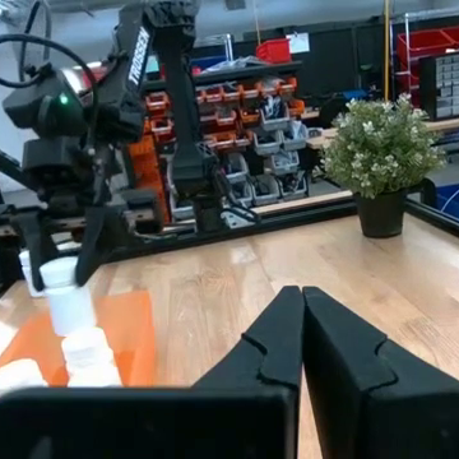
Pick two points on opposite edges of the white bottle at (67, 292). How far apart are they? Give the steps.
True span ≈ 6.9 cm
Edges: (58, 259), (77, 329)
Apparent span = √((77 − 58)² + (329 − 259)²) = 73 px
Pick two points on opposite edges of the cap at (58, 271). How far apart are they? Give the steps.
True span ≈ 3.0 cm
Edges: (41, 273), (74, 270)
Apparent span = √((74 − 41)² + (273 − 270)²) = 33 px
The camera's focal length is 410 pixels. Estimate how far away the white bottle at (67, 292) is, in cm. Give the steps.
Depth = focal length × true span ÷ apparent span = 410 × 6.9 ÷ 73 = 38.8 cm
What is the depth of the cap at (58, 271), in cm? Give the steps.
Depth = focal length × true span ÷ apparent span = 410 × 3.0 ÷ 33 = 37.3 cm
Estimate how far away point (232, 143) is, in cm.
265.6
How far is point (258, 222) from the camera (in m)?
0.827
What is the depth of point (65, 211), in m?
0.429
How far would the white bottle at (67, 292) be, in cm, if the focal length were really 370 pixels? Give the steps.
Depth = focal length × true span ÷ apparent span = 370 × 6.9 ÷ 73 = 35.0 cm
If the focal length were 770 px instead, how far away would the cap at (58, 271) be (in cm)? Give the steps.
Depth = focal length × true span ÷ apparent span = 770 × 3.0 ÷ 33 = 70.0 cm
